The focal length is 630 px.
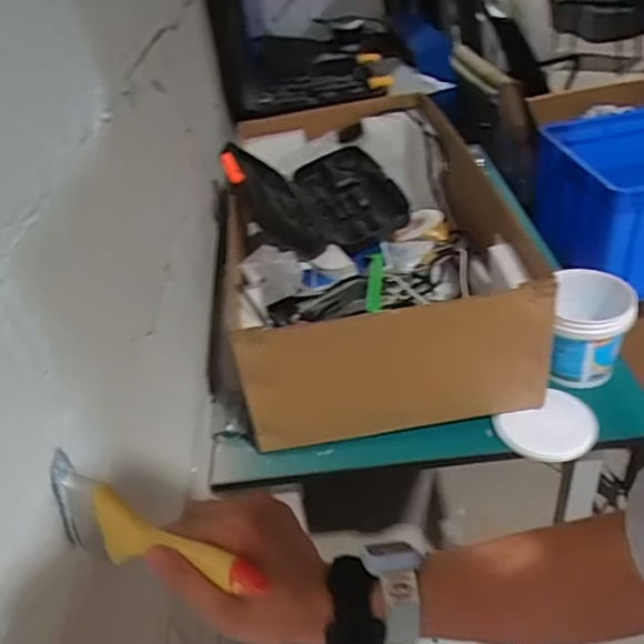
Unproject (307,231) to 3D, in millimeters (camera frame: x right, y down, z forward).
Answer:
(-24, -144, 995)

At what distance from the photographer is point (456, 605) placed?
0.386 metres

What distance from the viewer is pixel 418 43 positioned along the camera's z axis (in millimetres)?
1440

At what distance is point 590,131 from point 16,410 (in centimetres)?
136.3

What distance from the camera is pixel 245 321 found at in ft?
2.617

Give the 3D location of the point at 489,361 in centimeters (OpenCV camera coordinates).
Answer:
(19.9, 4.7, 74.5)

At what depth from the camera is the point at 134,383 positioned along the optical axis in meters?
0.618

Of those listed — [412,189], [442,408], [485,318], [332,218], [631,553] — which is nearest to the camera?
[631,553]

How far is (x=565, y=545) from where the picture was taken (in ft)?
1.277

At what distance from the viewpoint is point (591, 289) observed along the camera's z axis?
84.1 centimetres

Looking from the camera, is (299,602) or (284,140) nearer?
(299,602)

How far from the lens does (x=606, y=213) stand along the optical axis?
4.178 ft

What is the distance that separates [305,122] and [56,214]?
2.479 feet

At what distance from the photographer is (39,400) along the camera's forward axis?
1.369ft

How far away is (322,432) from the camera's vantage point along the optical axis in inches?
31.89

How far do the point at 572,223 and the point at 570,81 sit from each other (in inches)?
60.46

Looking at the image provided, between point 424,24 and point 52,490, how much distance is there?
1.393 meters

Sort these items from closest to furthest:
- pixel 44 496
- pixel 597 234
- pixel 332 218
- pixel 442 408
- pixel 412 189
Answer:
pixel 44 496
pixel 442 408
pixel 332 218
pixel 412 189
pixel 597 234

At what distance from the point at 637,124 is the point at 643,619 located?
1298mm

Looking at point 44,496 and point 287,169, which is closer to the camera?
point 44,496

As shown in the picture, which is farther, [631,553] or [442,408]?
[442,408]

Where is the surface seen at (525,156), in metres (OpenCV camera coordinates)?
(0.497, -0.405, 1.524)

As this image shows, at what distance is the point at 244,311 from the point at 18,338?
16.27 inches
